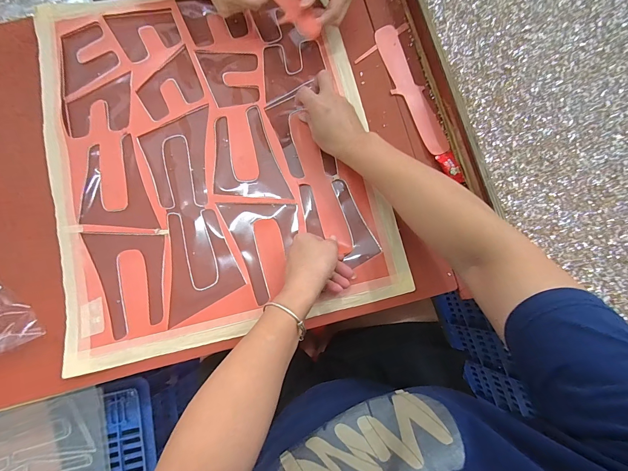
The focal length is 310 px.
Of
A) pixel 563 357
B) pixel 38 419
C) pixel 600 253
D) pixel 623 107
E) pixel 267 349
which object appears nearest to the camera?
pixel 563 357

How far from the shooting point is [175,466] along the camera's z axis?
0.811 ft

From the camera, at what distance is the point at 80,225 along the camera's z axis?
1.439 feet

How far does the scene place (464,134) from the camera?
43.1cm

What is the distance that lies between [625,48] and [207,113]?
66.7cm

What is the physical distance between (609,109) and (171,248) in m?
0.686

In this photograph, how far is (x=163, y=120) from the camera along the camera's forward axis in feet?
1.545

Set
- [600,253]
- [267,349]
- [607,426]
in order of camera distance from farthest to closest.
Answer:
[600,253]
[267,349]
[607,426]

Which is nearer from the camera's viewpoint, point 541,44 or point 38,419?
point 541,44

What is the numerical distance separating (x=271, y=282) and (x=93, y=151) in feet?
1.091

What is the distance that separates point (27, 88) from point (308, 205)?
47.8cm

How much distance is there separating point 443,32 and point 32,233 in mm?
685

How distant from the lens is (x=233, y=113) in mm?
471

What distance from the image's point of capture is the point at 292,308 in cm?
33.1

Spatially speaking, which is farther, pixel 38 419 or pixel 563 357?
pixel 38 419

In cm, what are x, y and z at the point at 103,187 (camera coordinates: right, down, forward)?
(-31.0, -7.1, 45.0)

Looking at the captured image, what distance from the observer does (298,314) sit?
0.331 m

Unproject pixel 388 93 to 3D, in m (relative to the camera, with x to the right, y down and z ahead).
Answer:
(0.117, -0.223, 0.480)

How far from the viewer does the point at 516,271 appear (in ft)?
0.924

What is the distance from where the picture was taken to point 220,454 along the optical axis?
252mm

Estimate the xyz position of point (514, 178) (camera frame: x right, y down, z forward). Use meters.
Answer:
(0.292, -0.083, 0.446)

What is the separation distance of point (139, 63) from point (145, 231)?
27.7 cm

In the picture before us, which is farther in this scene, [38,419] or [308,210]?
[38,419]
